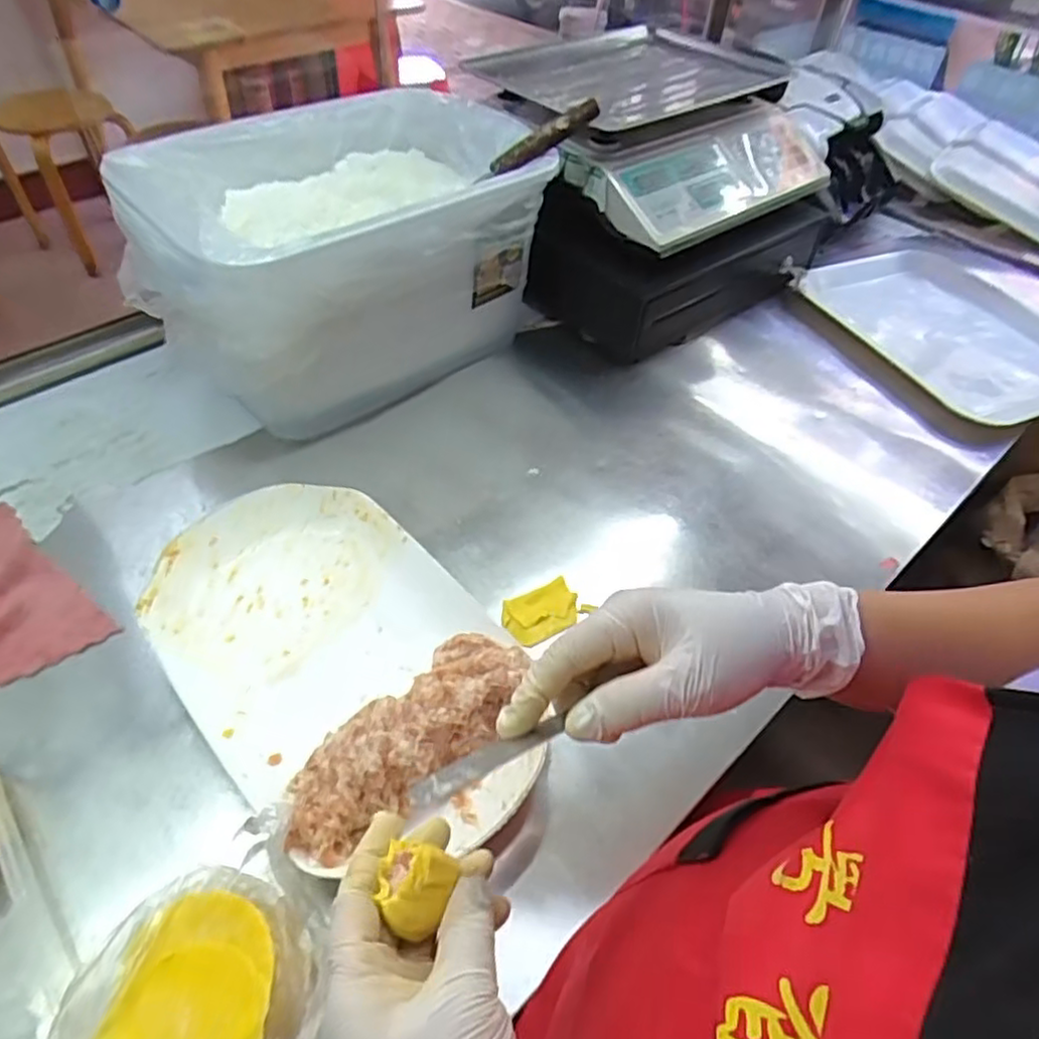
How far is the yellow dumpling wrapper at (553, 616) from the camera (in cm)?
54.8
